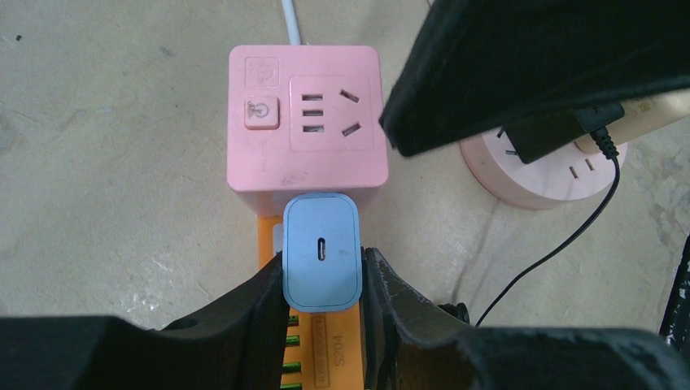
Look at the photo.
- Depth estimate for the orange USB strip seen at (x=322, y=363), please. A rough figure will do.
- Roughly 6 inches
- Depth estimate for the blue charger seen at (x=322, y=247), please. A rough figure will do.
- Roughly 5 inches
- Depth estimate for the pink adapter seen at (x=307, y=146), please. A rough figure will do.
- Roughly 5 inches
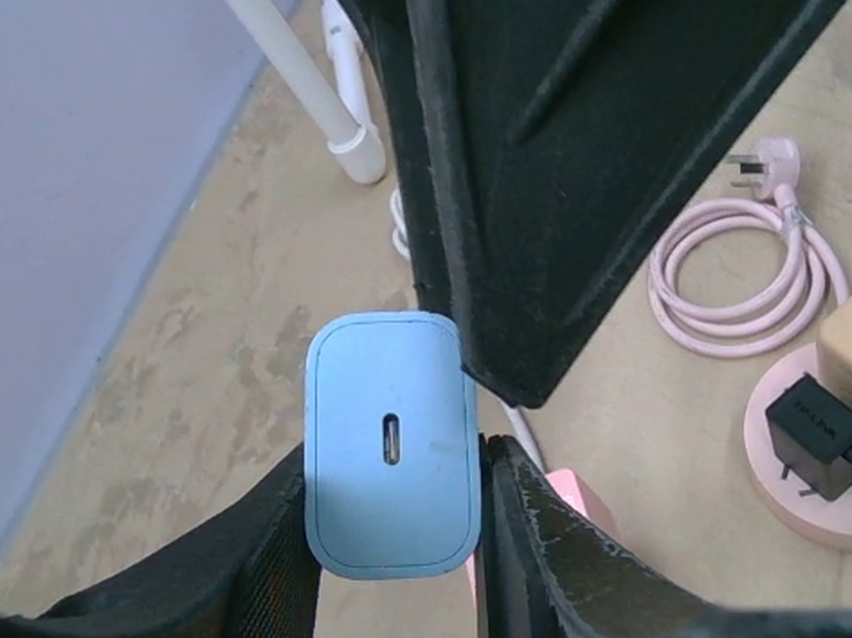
- Depth estimate for the blue charger seen at (x=393, y=431), please. A rough figure will do.
- Roughly 5 inches
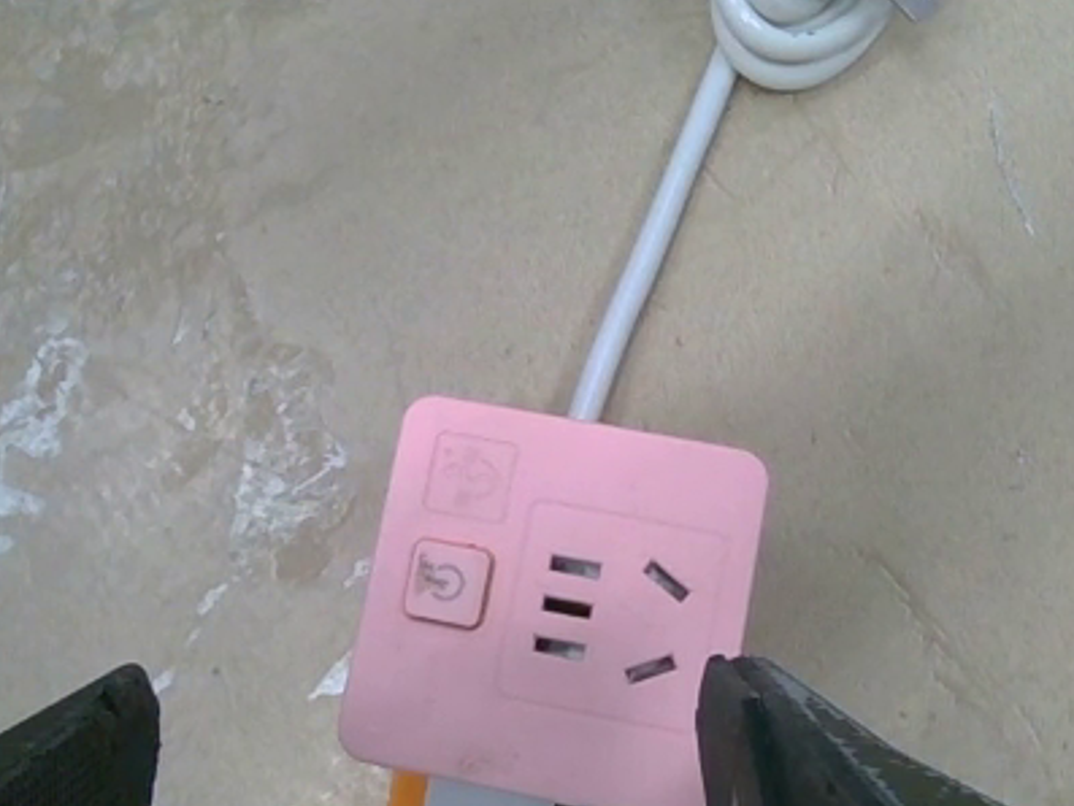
- Depth estimate for the square pink socket seen at (x=558, y=599), please. A rough figure will do.
- Roughly 7 inches
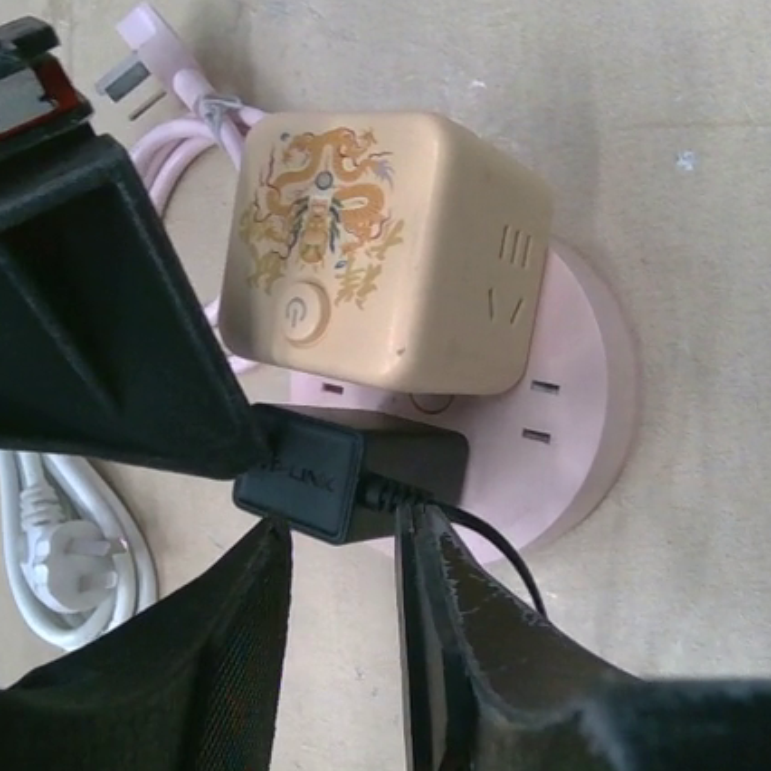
- Depth estimate for the round pink power strip seen at (x=547, y=431), please. A rough figure will do.
- Roughly 8 inches
